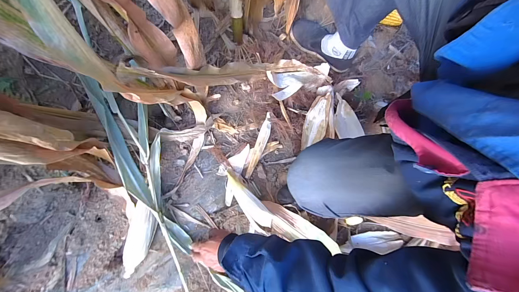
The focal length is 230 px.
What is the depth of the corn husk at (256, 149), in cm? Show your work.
Edges: (270, 116), (244, 176)
Real size ≈ 22.0 cm
Size in the image = sqrt((270 - 244)^2 + (176 - 116)^2) = 65 px
Distance from the camera = focal length * real size / size in the image = 230 * 22.0 / 65 = 77.8 cm
